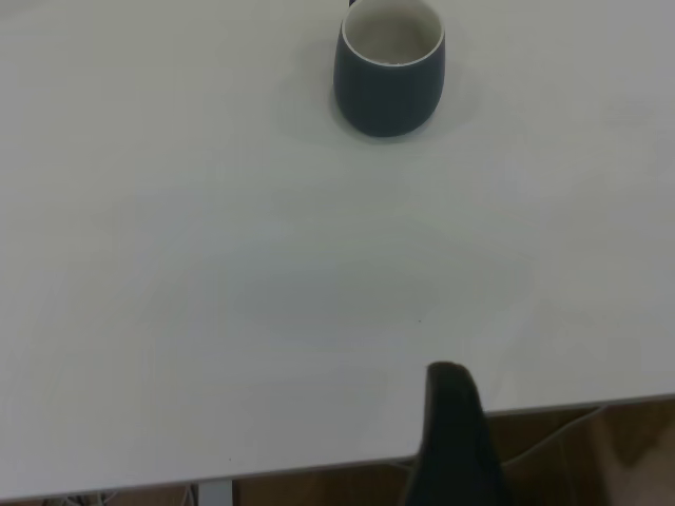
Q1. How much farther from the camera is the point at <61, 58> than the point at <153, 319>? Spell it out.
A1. Eleven centimetres.

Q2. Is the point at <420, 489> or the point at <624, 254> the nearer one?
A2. The point at <420, 489>.

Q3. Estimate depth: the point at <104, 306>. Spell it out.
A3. Forty-nine centimetres.

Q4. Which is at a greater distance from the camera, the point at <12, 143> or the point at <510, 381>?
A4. The point at <12, 143>.

